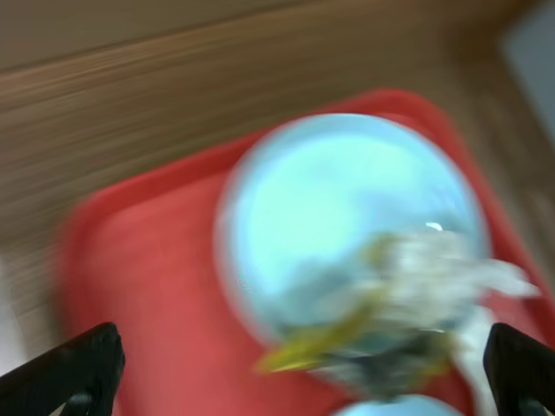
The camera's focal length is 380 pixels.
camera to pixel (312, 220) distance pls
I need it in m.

0.268

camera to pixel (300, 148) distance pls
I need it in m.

0.274

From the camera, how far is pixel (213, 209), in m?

0.267

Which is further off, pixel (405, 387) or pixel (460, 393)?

pixel (460, 393)

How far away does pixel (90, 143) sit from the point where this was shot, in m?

0.271

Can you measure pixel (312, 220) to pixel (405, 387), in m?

0.121

